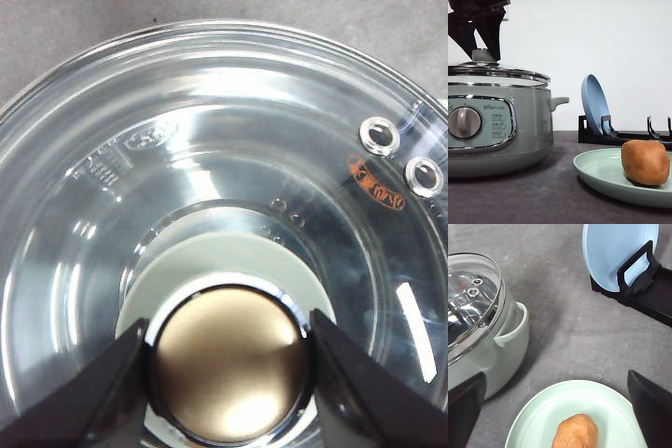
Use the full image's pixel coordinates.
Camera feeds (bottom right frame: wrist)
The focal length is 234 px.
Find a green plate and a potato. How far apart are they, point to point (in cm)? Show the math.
Green plate: pixel (542, 416), depth ≈ 36.4 cm
Potato: pixel (577, 432), depth ≈ 29.3 cm
Gap in the image plane ≈ 4.9 cm
Depth gap = 36.4 - 29.3 = 7.1 cm
Total distance = √(gap in the image plane² + depth gap²) = √(4.9² + 7.1²) = 8.6 cm
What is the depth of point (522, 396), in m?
0.401
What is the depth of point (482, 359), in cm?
33.3
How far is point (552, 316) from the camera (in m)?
0.498
